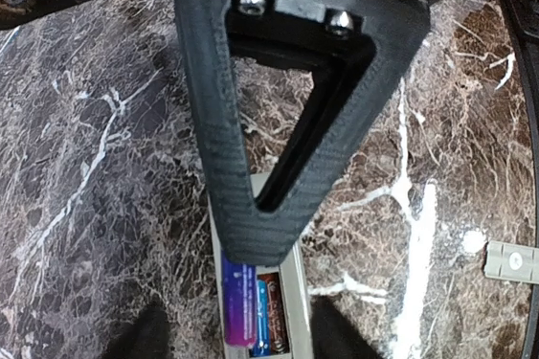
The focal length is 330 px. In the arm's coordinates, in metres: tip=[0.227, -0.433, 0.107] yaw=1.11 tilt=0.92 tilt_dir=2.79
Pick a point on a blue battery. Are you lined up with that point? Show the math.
Blue battery: pixel (260, 349)
Where the gripper would land if lowered straight down: (260, 309)
Error right in the image: about -0.001 m
Error up in the image: about -0.023 m
Image right, in the arm's axes = (cos(yaw), sin(yaw)) = (cos(1.11), sin(1.11)) = (0.445, 0.896)
Image up, in the arm's axes = (-sin(yaw), cos(yaw)) = (-0.896, 0.445)
Move = error right * image right + error up * image up = -0.001 * (0.445, 0.896) + (-0.023) * (-0.896, 0.445) = (0.020, -0.011) m
Goal = tip + move = (0.227, -0.433) + (0.020, -0.011) = (0.247, -0.444) m
Length of the move = sqrt(0.020^2 + (-0.011)^2) = 0.023 m
Lined up (within 0.02 m)? 0.023 >= 0.02, so no
